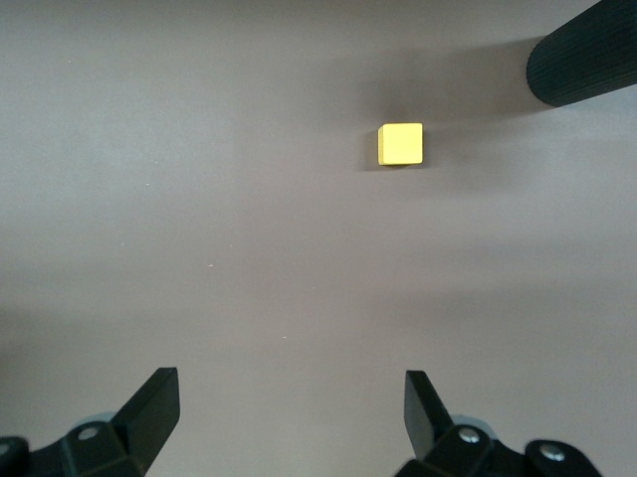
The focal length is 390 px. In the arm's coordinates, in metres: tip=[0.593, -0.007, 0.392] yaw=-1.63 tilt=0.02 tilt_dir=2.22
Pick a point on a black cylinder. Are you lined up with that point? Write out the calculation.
Black cylinder: at (587, 60)
Spot straight below the gripper: (314, 246)
Offset right in the image ≈ 0.291 m
Offset up in the image ≈ 0.212 m
Image right, in the arm's axes = (cos(yaw), sin(yaw)) = (cos(-1.63), sin(-1.63)) = (-0.059, -0.998)
Image up, in the arm's axes = (-sin(yaw), cos(yaw)) = (0.998, -0.059)
Move = offset right × image right + offset up × image up = 0.291 × (-0.059, -0.998) + 0.212 × (0.998, -0.059) = (0.194, -0.303) m
Target = tip + move = (0.593, -0.007) + (0.194, -0.303) = (0.787, -0.310) m
Distance to move = √(0.194² + (-0.303)²) = 0.360 m
Lined up (within 0.02 m)? 0.360 ≥ 0.02, so no
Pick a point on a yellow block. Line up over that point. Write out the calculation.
Yellow block: at (399, 139)
Spot straight below the gripper: (314, 246)
Offset right in the image ≈ 0.111 m
Offset up in the image ≈ 0.142 m
Image right, in the arm's axes = (cos(yaw), sin(yaw)) = (cos(-1.63), sin(-1.63)) = (-0.059, -0.998)
Image up, in the arm's axes = (-sin(yaw), cos(yaw)) = (0.998, -0.059)
Move = offset right × image right + offset up × image up = 0.111 × (-0.059, -0.998) + 0.142 × (0.998, -0.059) = (0.135, -0.119) m
Target = tip + move = (0.593, -0.007) + (0.135, -0.119) = (0.728, -0.126) m
Distance to move = √(0.135² + (-0.119)²) = 0.180 m
Already lined up (within 0.02 m)? 0.180 ≥ 0.02, so no
